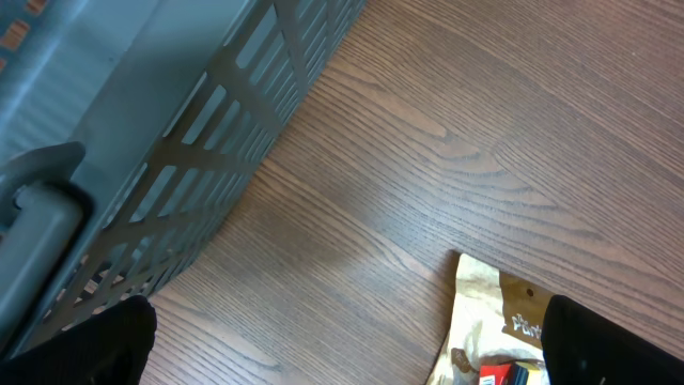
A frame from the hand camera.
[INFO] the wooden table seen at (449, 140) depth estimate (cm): 34.5
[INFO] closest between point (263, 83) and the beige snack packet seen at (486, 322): point (263, 83)
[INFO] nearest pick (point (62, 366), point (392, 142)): point (62, 366)
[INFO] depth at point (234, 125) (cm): 17.7
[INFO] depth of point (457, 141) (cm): 34.5
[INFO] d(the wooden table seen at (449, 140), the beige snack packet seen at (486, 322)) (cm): 17.1
